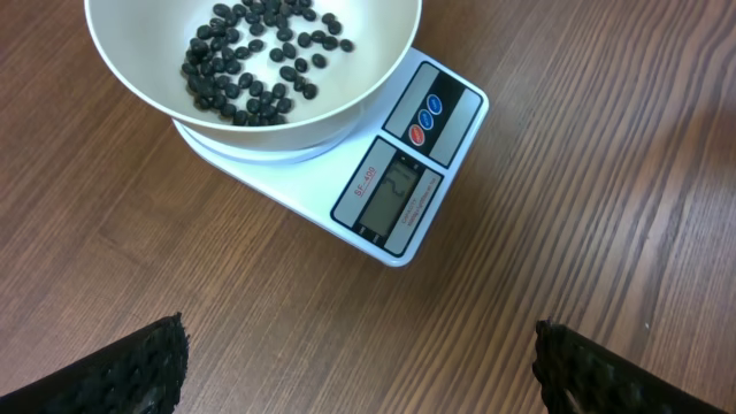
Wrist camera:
State the distance between the gripper fingertips and the scale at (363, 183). (Unit: millimetres)
Answer: 166 mm
